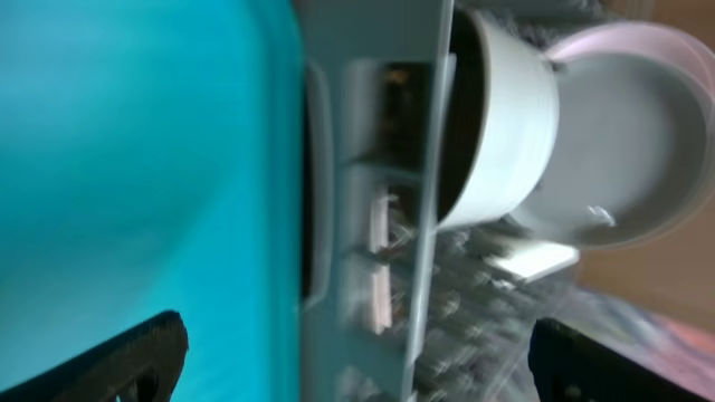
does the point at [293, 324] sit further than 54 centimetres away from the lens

no

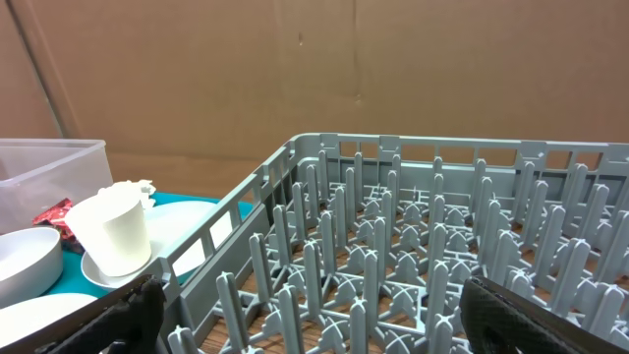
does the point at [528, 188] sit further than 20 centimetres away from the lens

yes

